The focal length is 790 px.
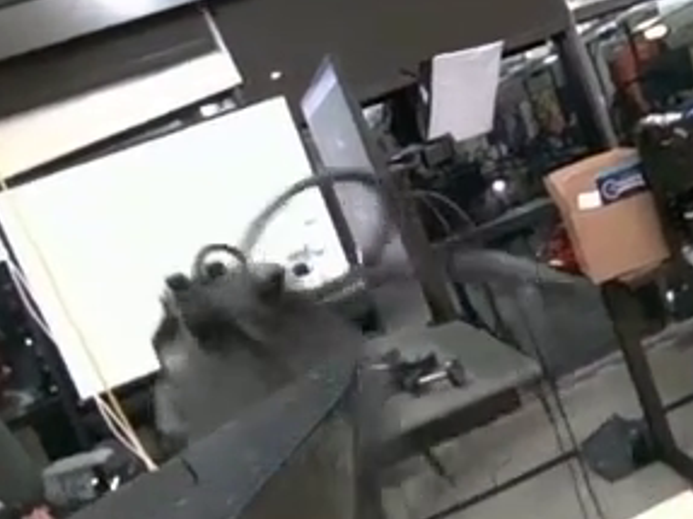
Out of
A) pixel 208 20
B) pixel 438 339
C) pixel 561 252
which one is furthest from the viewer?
pixel 208 20

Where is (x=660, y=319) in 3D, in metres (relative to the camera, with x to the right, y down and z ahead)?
(1.593, 0.307, 3.781)

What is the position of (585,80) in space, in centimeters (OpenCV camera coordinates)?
(115.8, -86.7, 364.9)

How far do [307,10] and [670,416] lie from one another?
231.4 centimetres

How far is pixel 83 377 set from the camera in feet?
10.573

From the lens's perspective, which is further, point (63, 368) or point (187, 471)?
point (63, 368)

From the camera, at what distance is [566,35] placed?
3.618 m

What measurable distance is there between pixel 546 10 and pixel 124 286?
221.7 centimetres

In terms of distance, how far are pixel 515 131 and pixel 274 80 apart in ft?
3.745

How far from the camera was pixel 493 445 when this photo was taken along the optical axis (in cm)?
342.7

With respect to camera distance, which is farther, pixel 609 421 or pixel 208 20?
pixel 208 20

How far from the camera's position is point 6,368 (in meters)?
3.557

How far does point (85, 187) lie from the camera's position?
10.469 feet

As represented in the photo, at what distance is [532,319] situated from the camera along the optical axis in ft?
12.253

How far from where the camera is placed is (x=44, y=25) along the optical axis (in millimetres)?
3399

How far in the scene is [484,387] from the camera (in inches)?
43.48

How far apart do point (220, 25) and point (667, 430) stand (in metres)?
2.470

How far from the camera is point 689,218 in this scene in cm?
217.8

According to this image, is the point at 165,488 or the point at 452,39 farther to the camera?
the point at 452,39

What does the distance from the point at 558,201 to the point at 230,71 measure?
5.607 ft

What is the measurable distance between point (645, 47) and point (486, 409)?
3134 millimetres

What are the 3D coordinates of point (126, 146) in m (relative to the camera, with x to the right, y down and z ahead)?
(-0.833, -0.442, 3.197)

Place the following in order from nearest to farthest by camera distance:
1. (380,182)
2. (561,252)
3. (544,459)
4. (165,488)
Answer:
(165,488) < (380,182) < (561,252) < (544,459)
